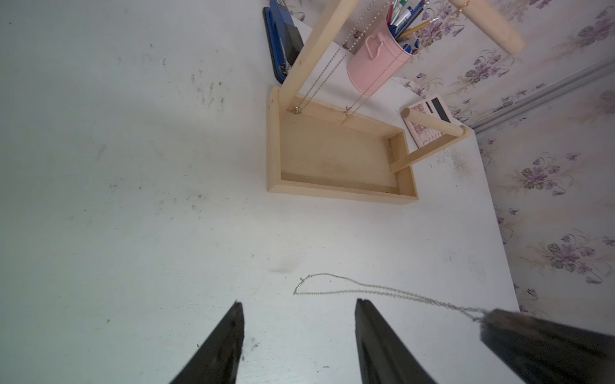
- how much further forward from the jaw tips to the jewelry display stand seen at (340, 194)
Answer in m.
- 0.249 m
- By how much, and which way, is the jewelry display stand seen at (340, 194) off to the side of the gripper, in m?
- Right 0.059 m
